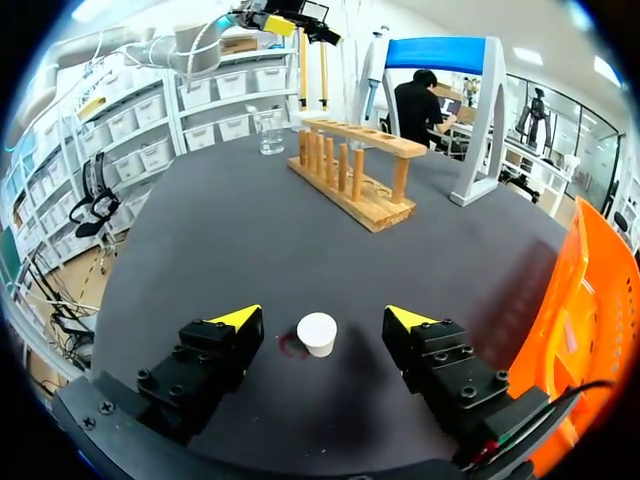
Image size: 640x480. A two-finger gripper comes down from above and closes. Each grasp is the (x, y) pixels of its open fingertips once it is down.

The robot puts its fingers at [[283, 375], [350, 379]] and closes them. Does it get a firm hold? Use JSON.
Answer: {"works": false, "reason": "misses"}

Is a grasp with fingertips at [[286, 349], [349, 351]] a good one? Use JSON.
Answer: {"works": true}

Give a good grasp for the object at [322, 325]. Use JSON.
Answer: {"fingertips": [[284, 346], [352, 336]]}

